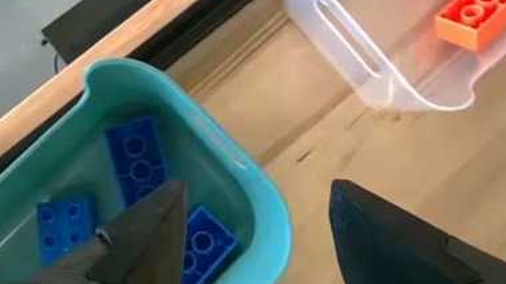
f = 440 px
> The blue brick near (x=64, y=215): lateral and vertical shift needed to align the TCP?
Needs 4.4 inches left and 3.5 inches down to point at the blue brick near (x=64, y=215).
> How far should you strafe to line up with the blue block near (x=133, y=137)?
Something like 2.8 inches left.
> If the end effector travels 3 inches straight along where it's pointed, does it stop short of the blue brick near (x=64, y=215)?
Yes
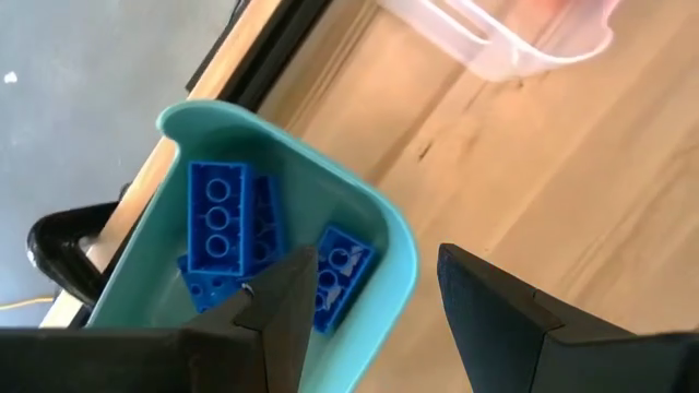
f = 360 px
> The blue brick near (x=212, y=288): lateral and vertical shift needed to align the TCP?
Needs 4.0 inches left and 3.0 inches down to point at the blue brick near (x=212, y=288).
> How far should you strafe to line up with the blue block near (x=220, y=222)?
Something like 3.4 inches left.
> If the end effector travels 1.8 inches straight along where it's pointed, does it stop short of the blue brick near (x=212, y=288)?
Yes
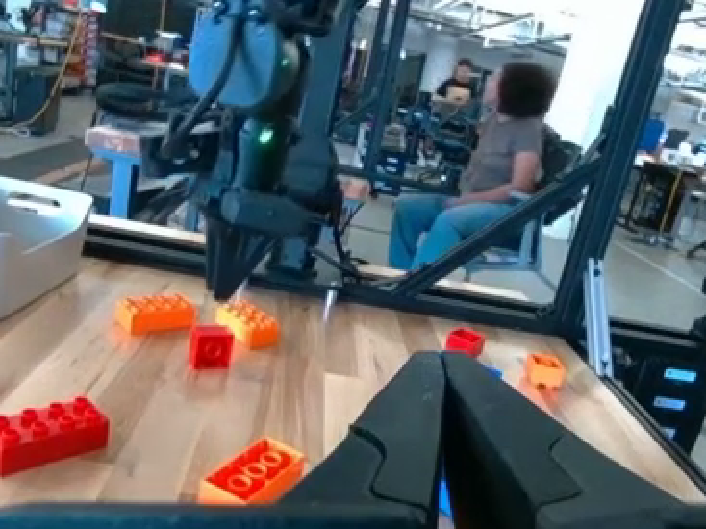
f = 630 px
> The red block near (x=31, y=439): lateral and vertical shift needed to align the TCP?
Needs 8.9 inches left and 6.4 inches down to point at the red block near (x=31, y=439).
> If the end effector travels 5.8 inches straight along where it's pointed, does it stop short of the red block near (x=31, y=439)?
Yes
